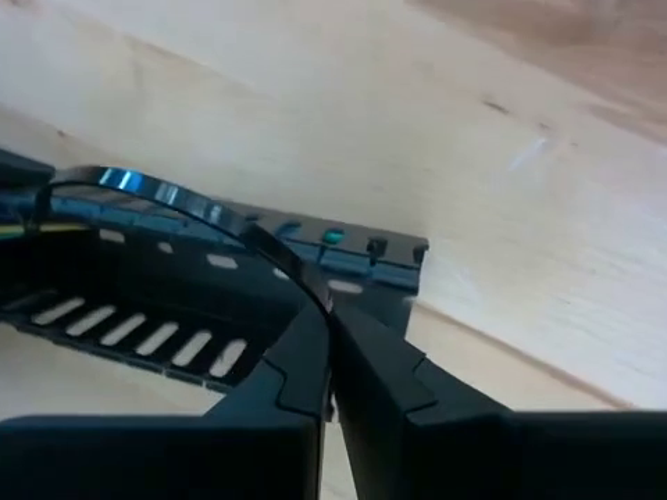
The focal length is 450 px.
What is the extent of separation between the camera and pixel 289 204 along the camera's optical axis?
172mm

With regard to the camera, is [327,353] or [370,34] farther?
[370,34]

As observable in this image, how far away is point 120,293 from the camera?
0.592ft

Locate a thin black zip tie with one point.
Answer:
[203,210]

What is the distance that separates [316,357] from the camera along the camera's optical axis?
0.076 meters

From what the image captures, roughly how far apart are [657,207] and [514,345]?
0.211 feet

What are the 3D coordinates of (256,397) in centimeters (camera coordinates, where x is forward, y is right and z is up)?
(6.1, -1.1, -2.0)

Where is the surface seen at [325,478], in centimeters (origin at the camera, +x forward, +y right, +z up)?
(19.7, -0.4, -10.0)

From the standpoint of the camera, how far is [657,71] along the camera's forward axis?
14.5cm

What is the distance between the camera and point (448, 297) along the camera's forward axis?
17.1 centimetres

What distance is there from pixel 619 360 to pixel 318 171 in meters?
0.126

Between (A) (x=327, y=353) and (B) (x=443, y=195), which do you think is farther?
(B) (x=443, y=195)

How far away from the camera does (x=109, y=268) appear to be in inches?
7.10

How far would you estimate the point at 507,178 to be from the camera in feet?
0.519

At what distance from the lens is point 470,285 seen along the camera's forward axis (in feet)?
0.553

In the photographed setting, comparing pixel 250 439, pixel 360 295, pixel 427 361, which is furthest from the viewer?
pixel 360 295

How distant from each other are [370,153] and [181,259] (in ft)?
0.275

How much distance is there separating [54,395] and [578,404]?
232mm
